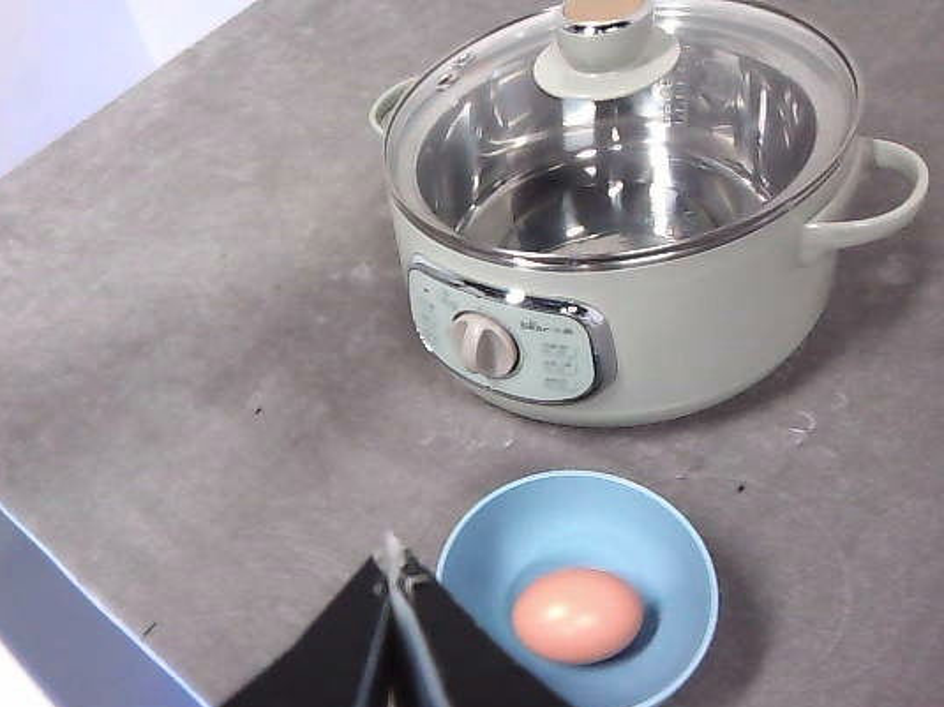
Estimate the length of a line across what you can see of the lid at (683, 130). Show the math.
Real span ~ 23.1 cm
Opposite edges: (388, 150), (856, 119)
Span in pixels = sqrt((856 - 388)**2 + (150 - 119)**2) = 469 px
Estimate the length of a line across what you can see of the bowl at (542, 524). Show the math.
Real span ~ 11.7 cm
Opposite edges: (499, 489), (688, 678)
Span in pixels = sqrt((688 - 499)**2 + (678 - 489)**2) = 267 px
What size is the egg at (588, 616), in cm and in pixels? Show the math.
Real span ~ 5.9 cm
Opposite edges: (512, 616), (643, 616)
Span in pixels = 643 - 512 = 131 px
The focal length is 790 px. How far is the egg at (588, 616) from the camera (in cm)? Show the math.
Distance from the camera = focal length * real span / span in pixels = 790 * 5.9 / 131 = 35.6 cm
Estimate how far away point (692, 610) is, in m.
0.345
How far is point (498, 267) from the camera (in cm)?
37.5
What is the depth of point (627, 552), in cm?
38.9
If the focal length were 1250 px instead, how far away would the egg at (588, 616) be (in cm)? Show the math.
Distance from the camera = focal length * real span / span in pixels = 1250 * 5.9 / 131 = 56.3 cm
